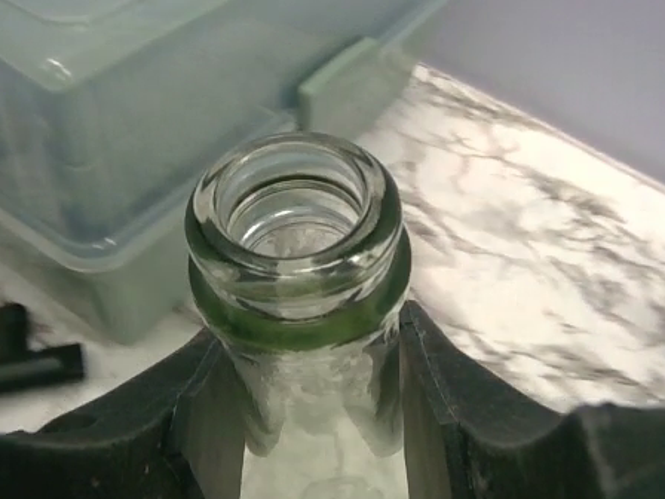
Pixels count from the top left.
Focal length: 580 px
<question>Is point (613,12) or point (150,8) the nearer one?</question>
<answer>point (150,8)</answer>
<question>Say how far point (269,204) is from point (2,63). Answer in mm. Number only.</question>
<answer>194</answer>
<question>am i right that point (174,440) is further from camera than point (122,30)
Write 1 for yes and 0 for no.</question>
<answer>0</answer>
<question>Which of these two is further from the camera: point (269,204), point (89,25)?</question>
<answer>point (89,25)</answer>
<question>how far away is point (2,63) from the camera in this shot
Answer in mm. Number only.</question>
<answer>240</answer>
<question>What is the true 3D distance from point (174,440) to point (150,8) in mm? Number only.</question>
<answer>244</answer>
